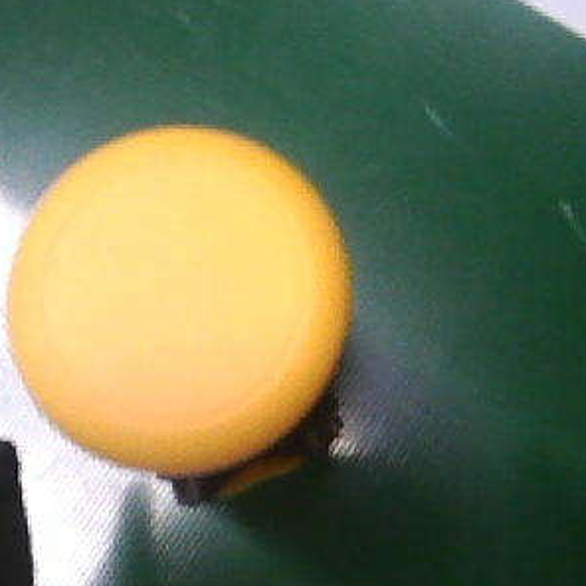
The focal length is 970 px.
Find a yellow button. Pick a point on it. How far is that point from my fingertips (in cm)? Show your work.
Where the fingertips would meet: pixel (331, 506), depth ≈ 11.7 cm
Yellow button: pixel (183, 282), depth ≈ 10.8 cm
Forward = object depth − fingertip depth = 10.8 − 11.7 = -0.9 cm
Right of the fingertips ≈ -1.7 cm
Down from the fingertips ≈ -2.7 cm
Distance = √(forward² + right² + down²) = √((-0.9)² + (-1.7)² + (-2.7)²) = 3.3 cm
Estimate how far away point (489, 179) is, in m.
0.186
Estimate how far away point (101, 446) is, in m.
0.106
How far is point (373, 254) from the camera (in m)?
0.183
